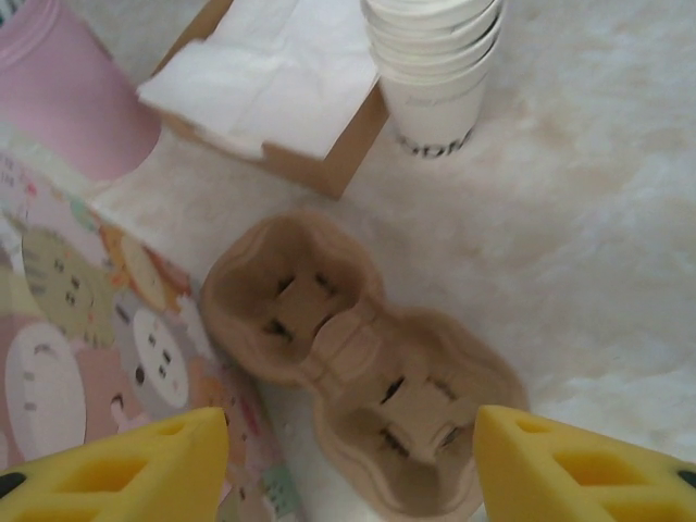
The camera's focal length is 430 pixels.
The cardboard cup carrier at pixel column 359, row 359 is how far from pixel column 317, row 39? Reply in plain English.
The segment joining pixel column 317, row 39 and the cardboard cup carrier at pixel column 359, row 359 has a length of 30.1 centimetres.
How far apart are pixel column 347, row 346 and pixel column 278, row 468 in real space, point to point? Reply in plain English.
The segment joining pixel column 347, row 346 and pixel column 278, row 468 has a length of 10.0 centimetres.
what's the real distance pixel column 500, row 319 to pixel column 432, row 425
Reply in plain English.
A straight line from pixel column 500, row 319 to pixel column 432, row 425 would be 9.8 centimetres long.
